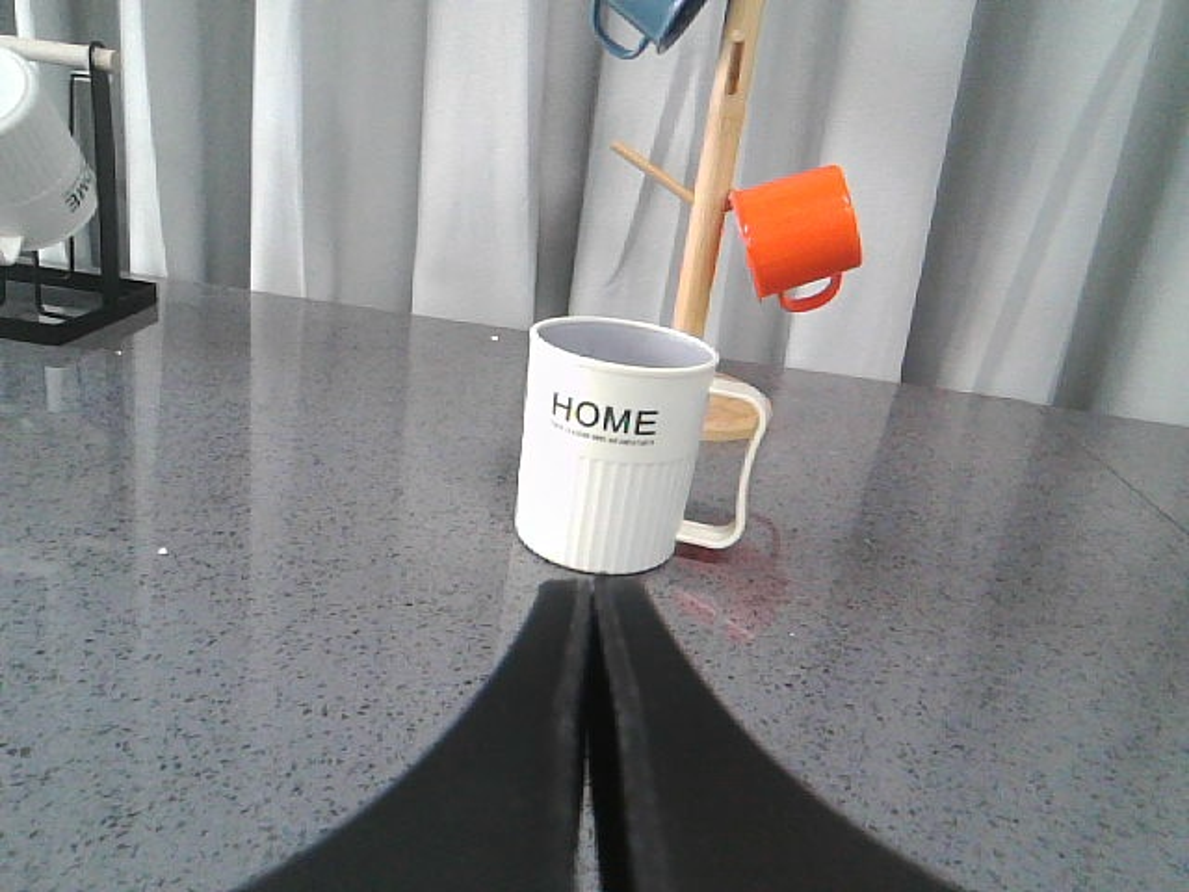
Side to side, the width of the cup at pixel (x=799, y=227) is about 6.7 centimeters.
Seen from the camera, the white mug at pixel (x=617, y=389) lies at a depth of 36.4 centimeters.
